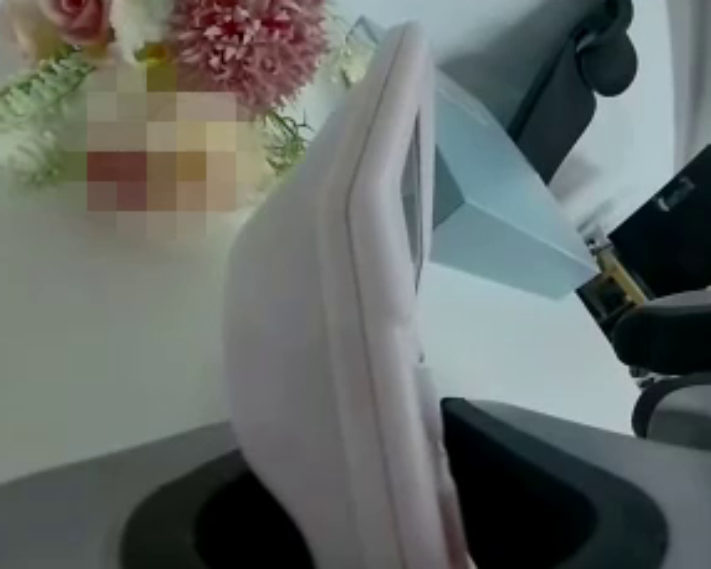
the calculator at (361, 331) → the surface at (461, 31) length: 689 millimeters
less depth (the surface at (140, 403) vs the calculator at (361, 331)): The calculator at (361, 331)
depth of the surface at (185, 301): 137 millimeters
3D dist the surface at (73, 137) to the surface at (538, 195): 382 millimeters
